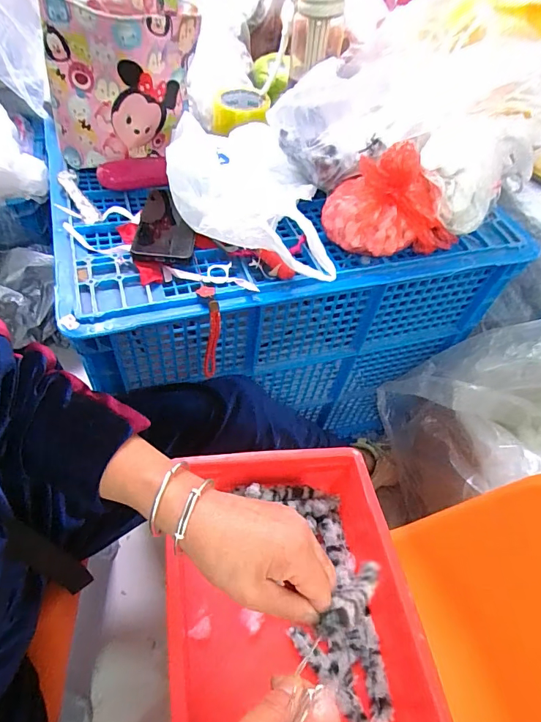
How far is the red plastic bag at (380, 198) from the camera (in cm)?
53.3
